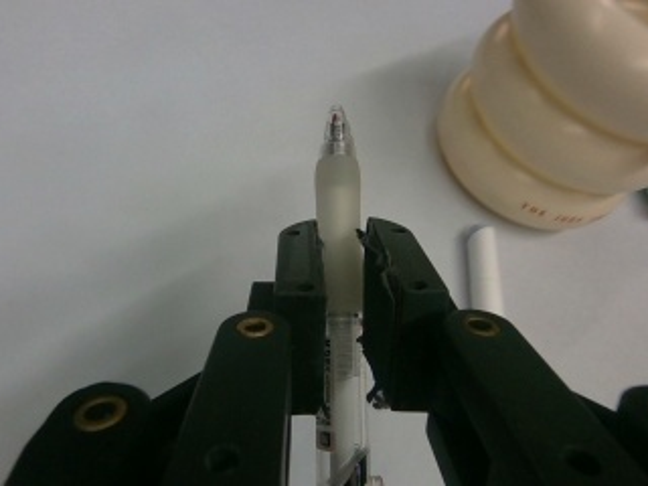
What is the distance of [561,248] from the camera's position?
23.0 centimetres

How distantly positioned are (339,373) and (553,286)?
6.73 inches

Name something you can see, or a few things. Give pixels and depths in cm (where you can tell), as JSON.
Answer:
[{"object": "white pen", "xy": [482, 268], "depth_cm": 20.4}, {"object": "clear pen", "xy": [337, 203]}]

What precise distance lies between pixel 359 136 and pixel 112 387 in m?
0.193

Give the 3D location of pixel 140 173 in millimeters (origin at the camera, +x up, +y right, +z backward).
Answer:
(31, -81, -188)

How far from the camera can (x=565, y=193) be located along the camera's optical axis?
200mm

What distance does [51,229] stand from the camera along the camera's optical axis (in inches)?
6.53

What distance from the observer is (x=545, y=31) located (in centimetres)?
16.5

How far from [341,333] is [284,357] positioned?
27 millimetres

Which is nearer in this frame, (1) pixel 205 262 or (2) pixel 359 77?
(1) pixel 205 262

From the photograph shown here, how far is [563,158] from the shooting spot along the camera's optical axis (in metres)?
0.184

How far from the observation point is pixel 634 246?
0.802ft

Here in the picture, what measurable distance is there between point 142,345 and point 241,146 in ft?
0.335

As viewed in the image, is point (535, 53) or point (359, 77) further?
point (359, 77)

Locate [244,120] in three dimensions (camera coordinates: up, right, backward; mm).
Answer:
(61, -40, -217)

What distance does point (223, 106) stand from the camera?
0.217 metres

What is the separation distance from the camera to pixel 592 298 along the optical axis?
22.0cm

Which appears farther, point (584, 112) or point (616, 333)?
point (616, 333)
